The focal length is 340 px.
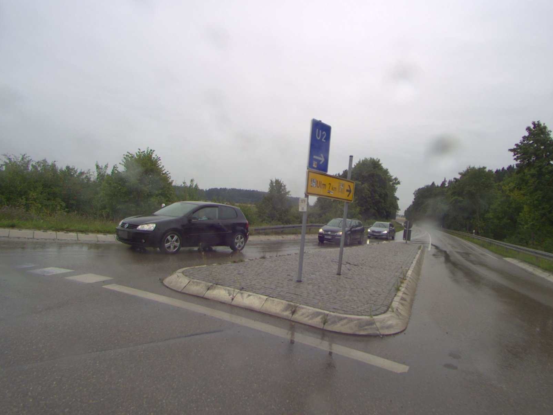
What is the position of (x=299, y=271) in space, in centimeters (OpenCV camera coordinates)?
(49, 131, 715)

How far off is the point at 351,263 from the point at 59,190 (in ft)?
61.4

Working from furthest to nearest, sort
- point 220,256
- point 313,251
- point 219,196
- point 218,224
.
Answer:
point 219,196, point 313,251, point 218,224, point 220,256

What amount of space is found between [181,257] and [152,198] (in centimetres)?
1117

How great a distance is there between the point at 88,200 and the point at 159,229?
1525cm

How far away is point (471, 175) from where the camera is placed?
5707 centimetres

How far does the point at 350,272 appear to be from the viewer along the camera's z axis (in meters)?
7.72

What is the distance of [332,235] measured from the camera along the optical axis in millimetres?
18374

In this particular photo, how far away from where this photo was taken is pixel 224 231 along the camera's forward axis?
10464 millimetres

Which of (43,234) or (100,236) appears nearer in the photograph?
(43,234)

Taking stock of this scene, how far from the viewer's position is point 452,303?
671 centimetres

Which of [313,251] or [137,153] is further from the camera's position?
[137,153]

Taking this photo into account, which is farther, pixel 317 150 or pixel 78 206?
pixel 78 206

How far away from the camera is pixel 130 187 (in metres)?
18.5

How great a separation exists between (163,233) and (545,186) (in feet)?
116

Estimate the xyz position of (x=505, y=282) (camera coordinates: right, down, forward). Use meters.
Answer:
(7.42, 2.32, 10.51)

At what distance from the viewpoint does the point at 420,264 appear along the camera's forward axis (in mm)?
12015

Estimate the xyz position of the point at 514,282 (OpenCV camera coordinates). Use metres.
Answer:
(7.77, 2.35, 10.57)

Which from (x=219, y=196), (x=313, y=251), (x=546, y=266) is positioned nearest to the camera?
(x=313, y=251)

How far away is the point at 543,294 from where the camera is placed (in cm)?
889

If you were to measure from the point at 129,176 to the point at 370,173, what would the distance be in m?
63.1

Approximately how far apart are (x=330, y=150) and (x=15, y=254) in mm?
6605

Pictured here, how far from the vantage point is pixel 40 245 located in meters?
8.58
